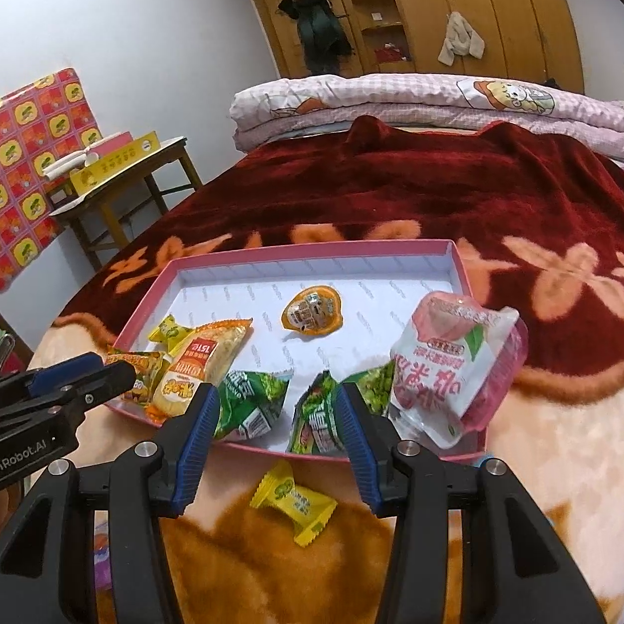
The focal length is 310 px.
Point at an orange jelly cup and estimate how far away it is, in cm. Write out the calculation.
Position in the image: (311, 310)
Endpoints: (282, 314), (341, 308)
Apparent size = √((341 − 282)² + (314 − 308)²) = 59 px
Real size ≈ 4.5 cm
Distance = focal length × real size ÷ apparent size = 310 × 4.5 ÷ 59 = 23.6 cm
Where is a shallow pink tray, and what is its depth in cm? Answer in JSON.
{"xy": [456, 265], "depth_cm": 20.8}
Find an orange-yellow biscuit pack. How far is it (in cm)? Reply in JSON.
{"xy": [201, 360], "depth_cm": 21.5}
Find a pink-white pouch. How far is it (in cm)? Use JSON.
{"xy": [448, 370], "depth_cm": 13.0}
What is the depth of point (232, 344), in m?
0.232
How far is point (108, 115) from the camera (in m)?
1.200
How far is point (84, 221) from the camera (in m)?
1.191
